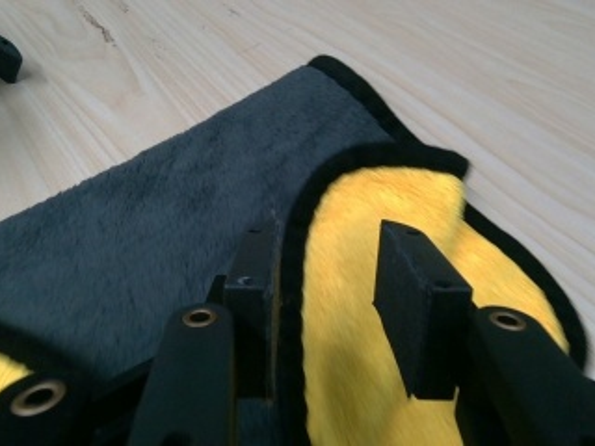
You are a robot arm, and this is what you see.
Now find how far point (525, 406) is from point (229, 223). Use millimeters.
134 mm

Point (590, 370) closer than point (264, 281)? Write 1 for yes and 0 for no.
0

how far away is point (86, 155) from point (396, 301)
Use millimeters.
Best guess: 183 mm.

What's the distance from my viewpoint to point (328, 95) (millimeters)?
I'd say 199 mm.

Along the viewing direction, how far away is point (229, 223) (millimeters)?
It's 170 mm away.

